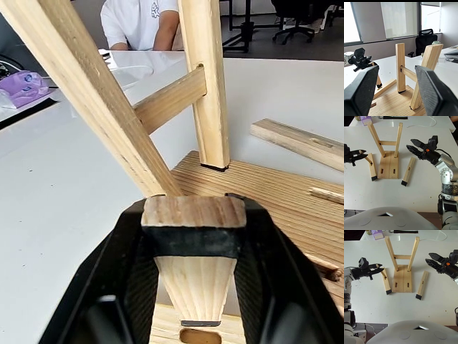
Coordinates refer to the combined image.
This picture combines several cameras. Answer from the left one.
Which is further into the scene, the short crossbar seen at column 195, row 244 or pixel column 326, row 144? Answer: pixel column 326, row 144
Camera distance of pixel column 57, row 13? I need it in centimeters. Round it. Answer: 11 cm
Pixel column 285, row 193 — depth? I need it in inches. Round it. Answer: 9 in
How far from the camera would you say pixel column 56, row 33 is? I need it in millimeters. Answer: 115 mm
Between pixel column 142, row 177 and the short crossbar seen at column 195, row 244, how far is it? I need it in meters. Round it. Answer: 0.12 m
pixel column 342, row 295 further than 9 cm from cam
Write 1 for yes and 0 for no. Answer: 1
